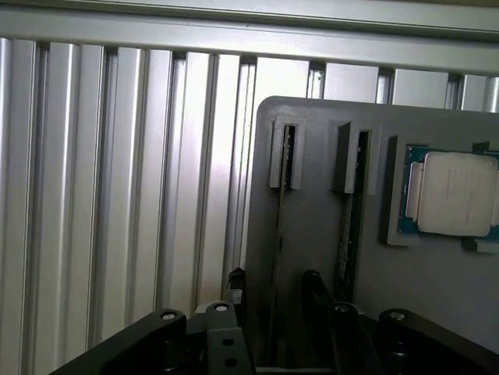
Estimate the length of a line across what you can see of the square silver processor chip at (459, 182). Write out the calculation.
True size ≈ 4.2 cm
Edges: (452, 235), (463, 153)
Size in the image = √((463 − 452)² + (235 − 153)²) = 83 px
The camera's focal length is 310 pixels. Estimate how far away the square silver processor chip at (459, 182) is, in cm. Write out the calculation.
Distance = focal length × true size / size in the image = 310 × 4.2 / 83 = 15.7 cm
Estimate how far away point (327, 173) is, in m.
0.169
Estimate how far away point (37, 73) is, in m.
0.181
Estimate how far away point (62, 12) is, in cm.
17.7
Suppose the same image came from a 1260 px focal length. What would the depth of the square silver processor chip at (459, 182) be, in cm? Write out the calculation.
Distance = focal length × true size / size in the image = 1260 × 4.2 / 83 = 63.8 cm
